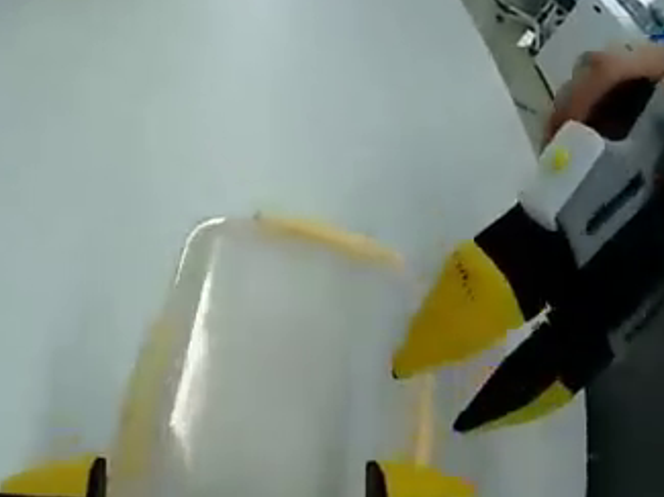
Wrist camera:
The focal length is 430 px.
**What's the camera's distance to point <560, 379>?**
about 6 in

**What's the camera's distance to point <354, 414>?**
about 9 in

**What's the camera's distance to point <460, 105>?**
about 16 in

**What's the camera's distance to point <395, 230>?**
about 12 in

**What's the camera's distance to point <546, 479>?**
about 10 in

